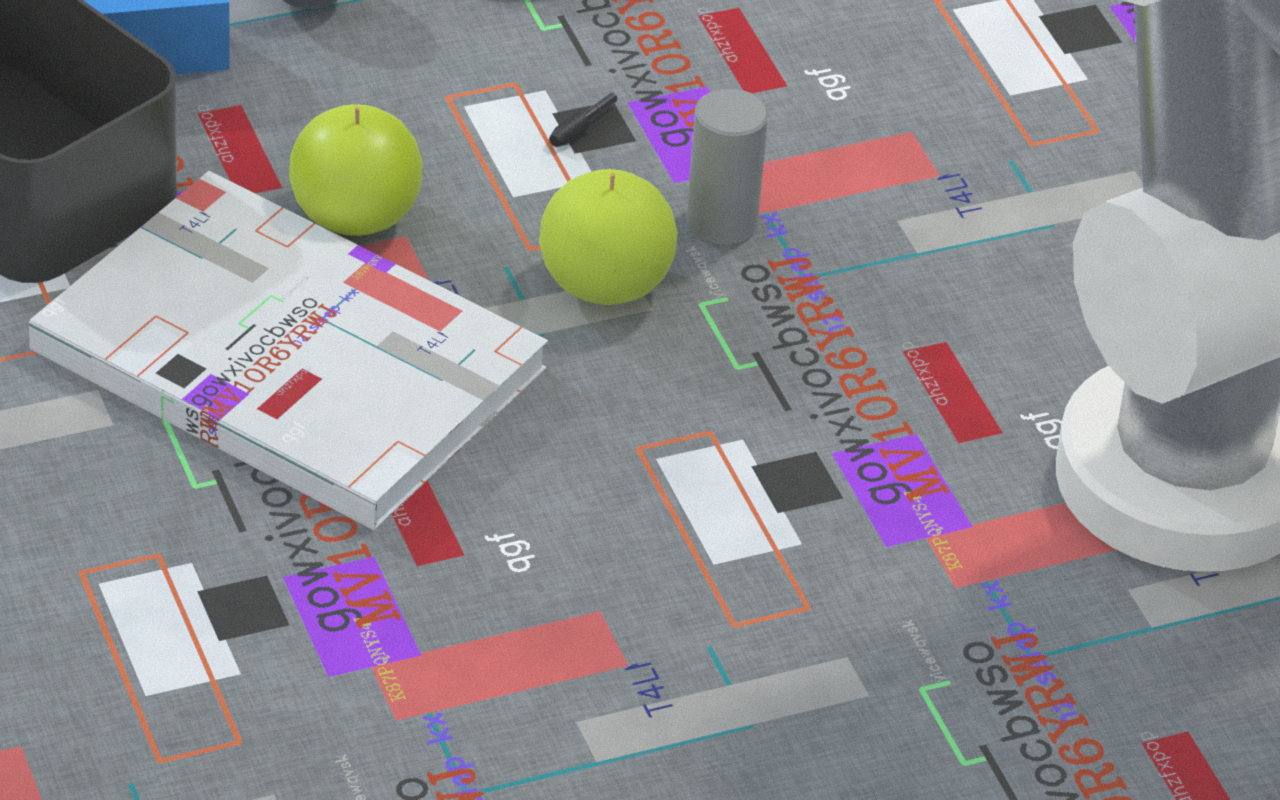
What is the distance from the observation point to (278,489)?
259.0 cm

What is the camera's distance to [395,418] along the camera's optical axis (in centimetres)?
260.5

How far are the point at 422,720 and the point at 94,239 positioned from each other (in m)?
0.393

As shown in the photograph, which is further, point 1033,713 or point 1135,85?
point 1135,85

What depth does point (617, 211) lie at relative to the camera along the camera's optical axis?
266.6cm

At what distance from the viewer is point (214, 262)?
268.8 centimetres

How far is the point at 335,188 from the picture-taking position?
269.7cm

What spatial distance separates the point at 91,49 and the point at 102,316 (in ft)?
0.611

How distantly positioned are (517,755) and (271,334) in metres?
0.316

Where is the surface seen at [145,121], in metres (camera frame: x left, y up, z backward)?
(0.270, 0.152, -2.686)

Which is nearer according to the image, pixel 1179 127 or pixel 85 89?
pixel 1179 127

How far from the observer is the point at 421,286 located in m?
2.683

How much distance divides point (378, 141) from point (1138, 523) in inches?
18.64

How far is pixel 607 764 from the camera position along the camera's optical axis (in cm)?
245.8

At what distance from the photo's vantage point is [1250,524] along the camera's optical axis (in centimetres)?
256.4

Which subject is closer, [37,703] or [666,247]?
[37,703]

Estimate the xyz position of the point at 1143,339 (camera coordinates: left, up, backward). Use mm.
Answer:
(-257, 31, -2507)
